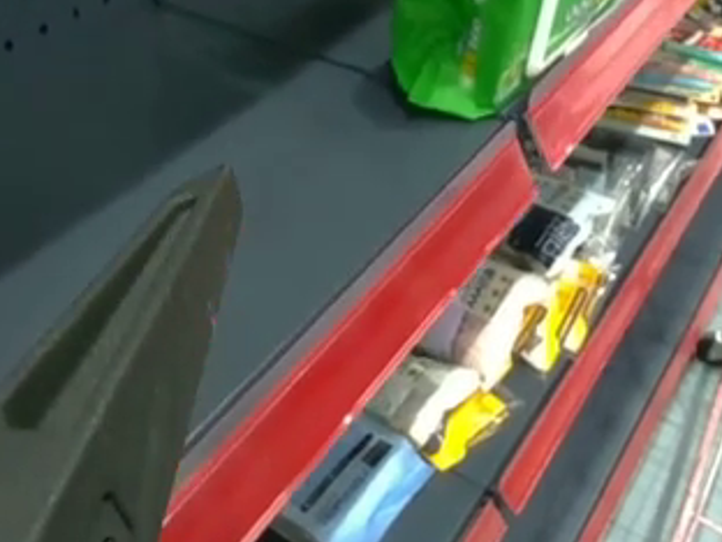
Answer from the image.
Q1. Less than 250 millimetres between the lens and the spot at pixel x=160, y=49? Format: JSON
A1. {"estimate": false}

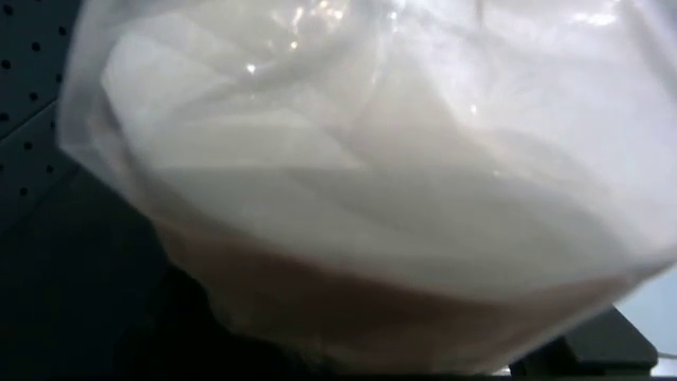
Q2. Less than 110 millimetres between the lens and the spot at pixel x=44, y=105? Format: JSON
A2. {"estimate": false}

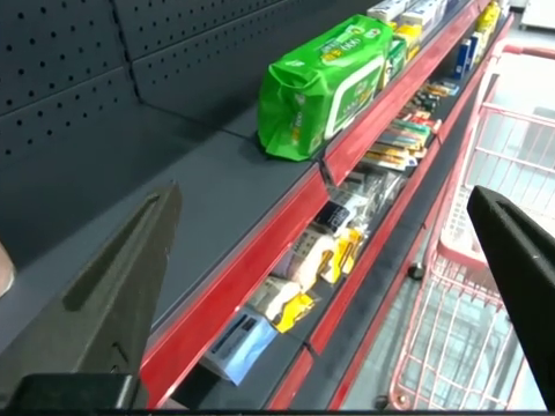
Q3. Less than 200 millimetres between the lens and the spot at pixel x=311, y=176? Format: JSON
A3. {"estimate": false}

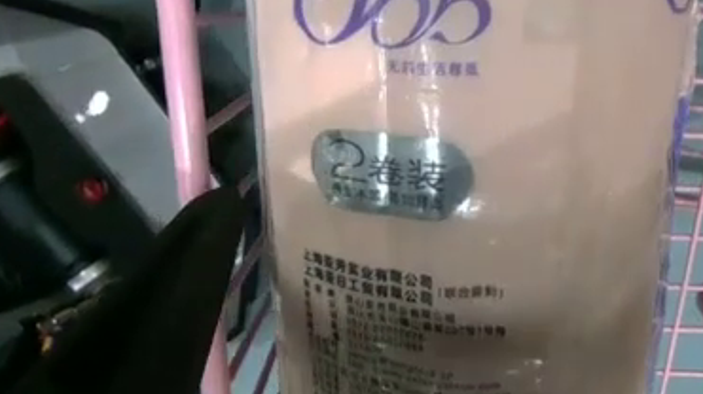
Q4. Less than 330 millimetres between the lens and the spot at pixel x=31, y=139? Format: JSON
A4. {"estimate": false}

